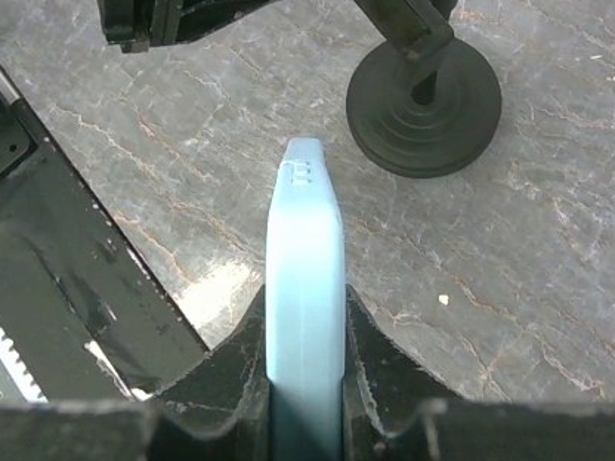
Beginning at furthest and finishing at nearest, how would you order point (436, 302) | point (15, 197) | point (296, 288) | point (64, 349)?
point (15, 197) > point (64, 349) > point (436, 302) > point (296, 288)

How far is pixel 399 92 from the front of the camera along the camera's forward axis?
0.410 meters

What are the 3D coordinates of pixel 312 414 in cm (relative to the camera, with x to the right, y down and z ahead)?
(0.1, 2.7, 8.6)

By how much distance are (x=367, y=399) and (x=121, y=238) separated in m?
0.398

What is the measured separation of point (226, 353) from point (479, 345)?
32.4cm

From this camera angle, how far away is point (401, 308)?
0.403m

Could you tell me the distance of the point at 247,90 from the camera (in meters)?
0.454

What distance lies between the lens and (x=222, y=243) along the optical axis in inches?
17.04

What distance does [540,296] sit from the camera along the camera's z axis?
389 millimetres

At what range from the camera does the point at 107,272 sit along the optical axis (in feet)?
1.448

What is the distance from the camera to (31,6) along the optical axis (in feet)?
1.652

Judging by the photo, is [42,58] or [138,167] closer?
[138,167]

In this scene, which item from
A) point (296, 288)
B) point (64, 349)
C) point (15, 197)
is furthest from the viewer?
point (15, 197)

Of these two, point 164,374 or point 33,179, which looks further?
point 33,179

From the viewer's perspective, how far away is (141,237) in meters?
0.444

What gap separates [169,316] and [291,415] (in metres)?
0.357

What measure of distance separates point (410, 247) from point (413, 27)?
7.77 inches

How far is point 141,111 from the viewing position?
46.5cm

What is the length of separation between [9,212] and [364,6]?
1.132 feet

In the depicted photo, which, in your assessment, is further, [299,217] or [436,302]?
[436,302]

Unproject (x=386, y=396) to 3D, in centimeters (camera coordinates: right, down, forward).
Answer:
(1.1, 2.2, 7.9)

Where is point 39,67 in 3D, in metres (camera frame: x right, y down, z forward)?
(-0.229, -0.139, 0.490)

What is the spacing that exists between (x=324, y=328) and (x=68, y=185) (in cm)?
42.5
